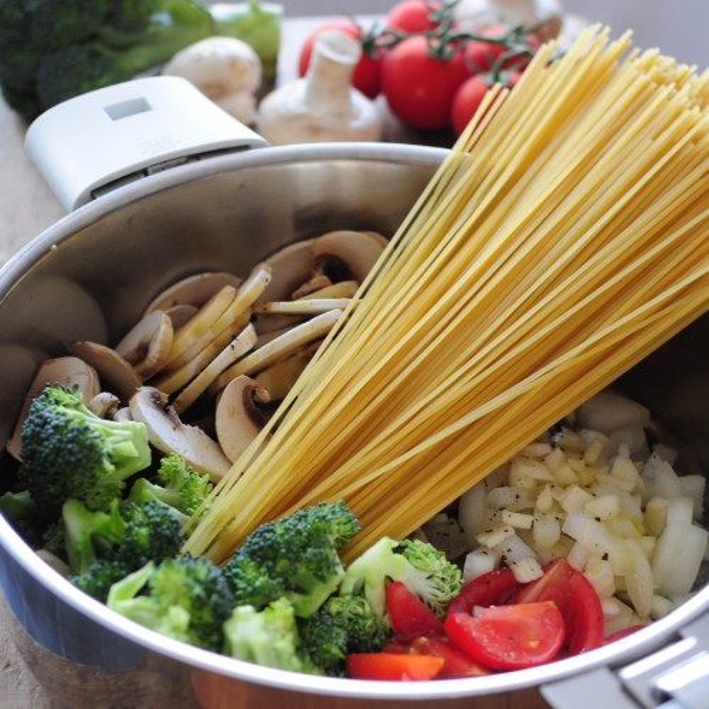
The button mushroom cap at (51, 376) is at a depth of 53.9 centimetres.
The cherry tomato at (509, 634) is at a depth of 46.1 centimetres.
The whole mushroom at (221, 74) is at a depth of 70.2 centimetres.
